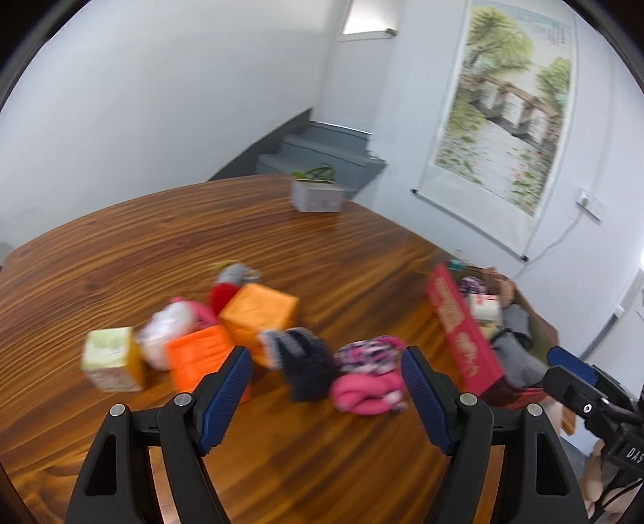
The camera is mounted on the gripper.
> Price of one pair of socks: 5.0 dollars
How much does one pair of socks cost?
One pair of socks costs 5.0 dollars.
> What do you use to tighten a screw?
A screwdriver
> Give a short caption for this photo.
A robot gripper hovers over a wooden table with rolled socks, colored blocks and a red box.
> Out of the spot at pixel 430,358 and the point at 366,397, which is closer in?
The point at 366,397, it seems.
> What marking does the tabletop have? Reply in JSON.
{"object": "tabletop", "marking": "wood grain"}
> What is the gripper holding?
The gripper's jaws are open and it isn't holding anything.
